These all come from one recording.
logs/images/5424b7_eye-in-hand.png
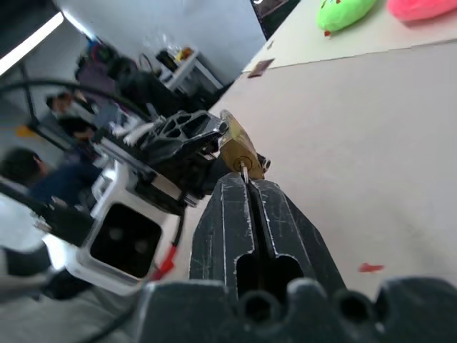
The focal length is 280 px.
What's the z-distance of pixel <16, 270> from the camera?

Approximately 26.5 cm.

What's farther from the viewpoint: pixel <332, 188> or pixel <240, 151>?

Pixel <332, 188> sits farther back.

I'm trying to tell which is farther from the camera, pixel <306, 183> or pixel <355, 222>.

Pixel <306, 183> is more distant.

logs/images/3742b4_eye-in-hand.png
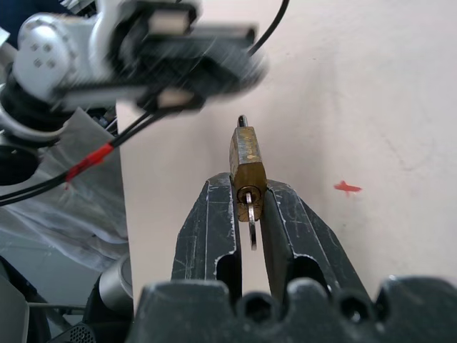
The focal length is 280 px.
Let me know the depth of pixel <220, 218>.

I'd say 7.0 cm.

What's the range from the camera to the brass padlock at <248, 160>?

Depth: 8.7 cm.

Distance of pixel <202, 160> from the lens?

Somewhere near 25.9 cm.

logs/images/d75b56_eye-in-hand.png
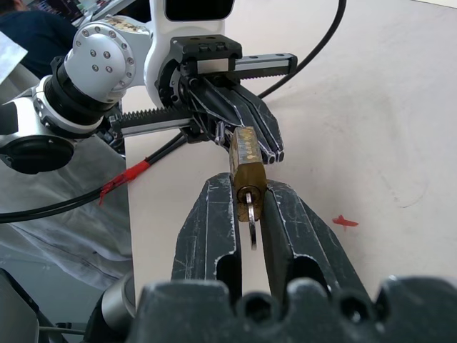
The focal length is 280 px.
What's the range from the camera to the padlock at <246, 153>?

About 8.9 cm from the camera.

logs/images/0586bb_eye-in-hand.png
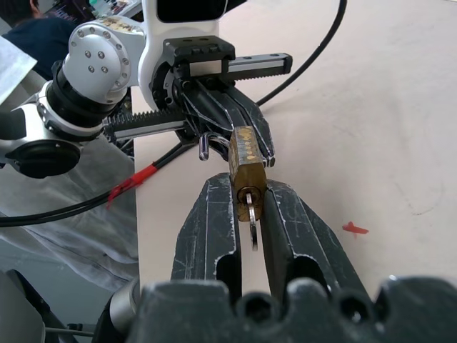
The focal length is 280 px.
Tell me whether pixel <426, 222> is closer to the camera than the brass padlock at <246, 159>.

Nope.

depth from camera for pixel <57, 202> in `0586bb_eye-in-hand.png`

64.7 cm, roughly.

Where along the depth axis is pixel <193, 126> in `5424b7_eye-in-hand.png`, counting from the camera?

Its depth is about 16.1 cm.

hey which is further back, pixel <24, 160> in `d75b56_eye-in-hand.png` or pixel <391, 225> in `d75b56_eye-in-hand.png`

Pixel <24, 160> in `d75b56_eye-in-hand.png`, it's more distant.

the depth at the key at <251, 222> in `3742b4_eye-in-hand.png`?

The depth is 8.2 cm.

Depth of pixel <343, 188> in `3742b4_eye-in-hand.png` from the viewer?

18.4 cm or so.

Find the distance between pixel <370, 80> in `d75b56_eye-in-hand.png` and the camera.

That's 27.6 cm.

